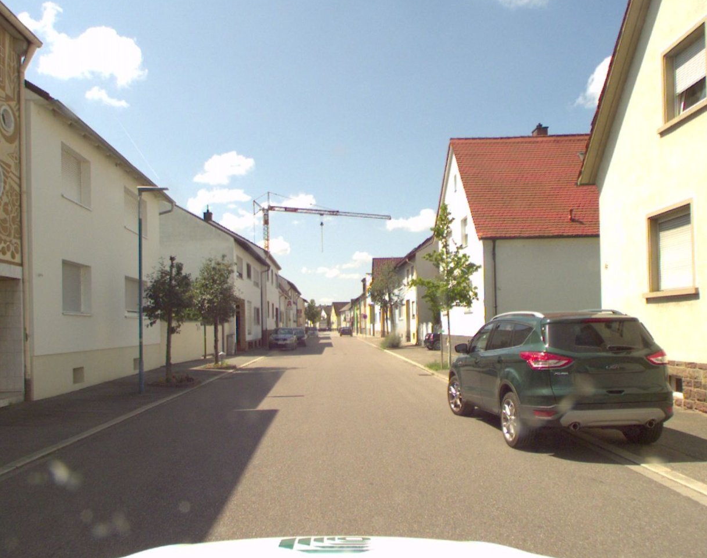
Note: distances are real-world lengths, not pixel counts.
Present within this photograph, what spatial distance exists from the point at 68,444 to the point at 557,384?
6461 mm

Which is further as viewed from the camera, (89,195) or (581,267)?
(581,267)

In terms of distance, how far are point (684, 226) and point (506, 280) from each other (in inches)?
478

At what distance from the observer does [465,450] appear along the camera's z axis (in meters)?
6.79

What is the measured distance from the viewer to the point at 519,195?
23.8 m

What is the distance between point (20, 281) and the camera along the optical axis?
37.3 ft

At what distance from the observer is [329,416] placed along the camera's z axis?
9.43 m

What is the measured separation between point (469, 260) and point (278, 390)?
12989mm

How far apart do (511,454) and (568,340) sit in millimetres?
1469

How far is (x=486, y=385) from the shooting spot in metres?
8.17

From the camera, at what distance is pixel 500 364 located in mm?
7505

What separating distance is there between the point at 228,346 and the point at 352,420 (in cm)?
2341

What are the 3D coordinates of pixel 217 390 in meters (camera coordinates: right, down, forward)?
(-3.55, 2.84, 14.11)

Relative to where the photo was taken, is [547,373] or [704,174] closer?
[547,373]

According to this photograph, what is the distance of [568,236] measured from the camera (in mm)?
21915

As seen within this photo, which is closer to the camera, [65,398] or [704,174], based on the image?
[704,174]

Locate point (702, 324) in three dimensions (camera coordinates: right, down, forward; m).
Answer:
(5.39, 0.73, 9.17)

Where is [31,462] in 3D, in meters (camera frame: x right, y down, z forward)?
(-3.97, 2.22, 6.50)

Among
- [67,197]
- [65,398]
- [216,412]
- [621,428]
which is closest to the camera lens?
[621,428]

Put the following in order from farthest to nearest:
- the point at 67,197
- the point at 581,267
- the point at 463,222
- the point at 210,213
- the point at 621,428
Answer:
the point at 210,213, the point at 463,222, the point at 581,267, the point at 67,197, the point at 621,428

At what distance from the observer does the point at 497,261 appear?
22120 millimetres

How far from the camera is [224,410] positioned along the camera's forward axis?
1051cm

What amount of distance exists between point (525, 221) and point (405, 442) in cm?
1688
